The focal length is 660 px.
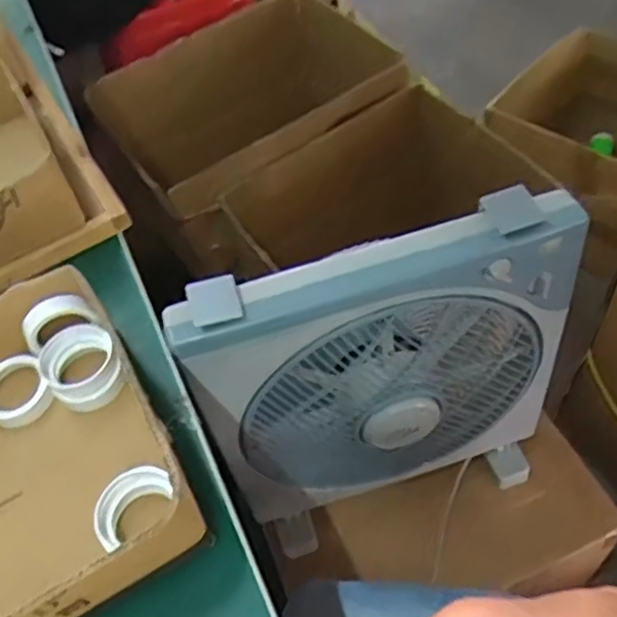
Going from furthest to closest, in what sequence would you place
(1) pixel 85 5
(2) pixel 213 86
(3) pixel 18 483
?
(2) pixel 213 86 > (1) pixel 85 5 > (3) pixel 18 483

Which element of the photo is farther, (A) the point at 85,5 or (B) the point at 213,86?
(B) the point at 213,86

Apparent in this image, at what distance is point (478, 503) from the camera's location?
829 mm

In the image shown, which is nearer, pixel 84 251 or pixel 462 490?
pixel 84 251

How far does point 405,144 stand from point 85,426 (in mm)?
748

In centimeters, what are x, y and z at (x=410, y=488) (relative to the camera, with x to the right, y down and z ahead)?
(12.8, 22.5, 82.5)

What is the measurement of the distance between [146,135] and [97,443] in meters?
1.156

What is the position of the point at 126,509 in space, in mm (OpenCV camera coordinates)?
(-120, 132, 434)

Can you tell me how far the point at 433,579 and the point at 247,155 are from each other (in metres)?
0.628

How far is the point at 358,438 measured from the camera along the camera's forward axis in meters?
0.677

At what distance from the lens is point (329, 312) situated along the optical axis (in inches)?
22.05

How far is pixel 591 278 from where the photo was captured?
1.381 m

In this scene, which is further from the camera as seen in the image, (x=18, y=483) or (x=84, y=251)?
(x=84, y=251)

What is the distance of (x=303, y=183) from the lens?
0.943m

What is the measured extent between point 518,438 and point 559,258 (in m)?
0.328

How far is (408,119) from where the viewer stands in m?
1.037

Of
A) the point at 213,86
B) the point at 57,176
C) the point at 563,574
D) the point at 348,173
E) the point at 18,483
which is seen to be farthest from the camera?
the point at 213,86

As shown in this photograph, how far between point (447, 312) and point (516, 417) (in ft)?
0.930

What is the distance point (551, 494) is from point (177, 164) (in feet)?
3.578

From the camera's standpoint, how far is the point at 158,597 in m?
0.417

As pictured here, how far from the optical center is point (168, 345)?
0.541m

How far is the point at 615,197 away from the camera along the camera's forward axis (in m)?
1.189

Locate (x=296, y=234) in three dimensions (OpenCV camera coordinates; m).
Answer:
(-0.019, -0.116, 1.034)
